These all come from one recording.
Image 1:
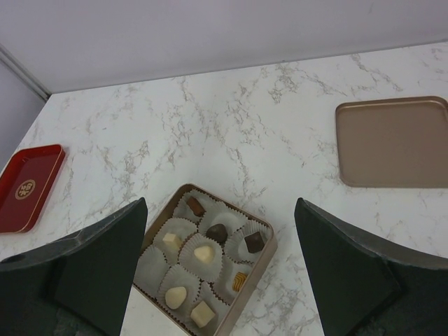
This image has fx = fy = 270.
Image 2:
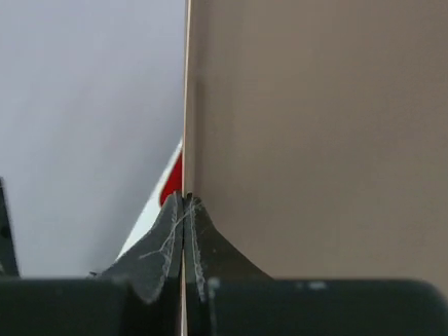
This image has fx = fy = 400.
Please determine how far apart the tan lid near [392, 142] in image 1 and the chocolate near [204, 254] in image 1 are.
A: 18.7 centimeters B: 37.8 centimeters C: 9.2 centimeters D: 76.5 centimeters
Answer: B: 37.8 centimeters
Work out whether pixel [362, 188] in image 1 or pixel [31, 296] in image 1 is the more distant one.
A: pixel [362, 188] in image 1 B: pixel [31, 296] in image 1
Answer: A: pixel [362, 188] in image 1
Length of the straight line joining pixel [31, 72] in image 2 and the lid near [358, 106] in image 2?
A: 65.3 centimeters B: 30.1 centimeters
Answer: A: 65.3 centimeters
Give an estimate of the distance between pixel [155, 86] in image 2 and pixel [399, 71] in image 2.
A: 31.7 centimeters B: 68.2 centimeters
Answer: B: 68.2 centimeters
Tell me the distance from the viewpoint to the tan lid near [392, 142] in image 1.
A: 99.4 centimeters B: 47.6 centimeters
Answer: B: 47.6 centimeters
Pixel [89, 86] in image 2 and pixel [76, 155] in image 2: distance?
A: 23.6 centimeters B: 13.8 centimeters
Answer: B: 13.8 centimeters
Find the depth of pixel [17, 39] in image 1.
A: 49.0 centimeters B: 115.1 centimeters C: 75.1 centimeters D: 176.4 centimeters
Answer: C: 75.1 centimeters
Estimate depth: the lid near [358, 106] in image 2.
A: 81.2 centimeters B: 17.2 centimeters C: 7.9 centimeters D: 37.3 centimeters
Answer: B: 17.2 centimeters
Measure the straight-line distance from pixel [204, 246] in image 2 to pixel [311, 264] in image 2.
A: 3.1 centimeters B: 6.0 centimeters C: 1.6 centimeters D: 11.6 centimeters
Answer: D: 11.6 centimeters
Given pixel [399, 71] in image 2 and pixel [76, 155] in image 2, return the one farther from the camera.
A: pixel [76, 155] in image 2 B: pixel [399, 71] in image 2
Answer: A: pixel [76, 155] in image 2
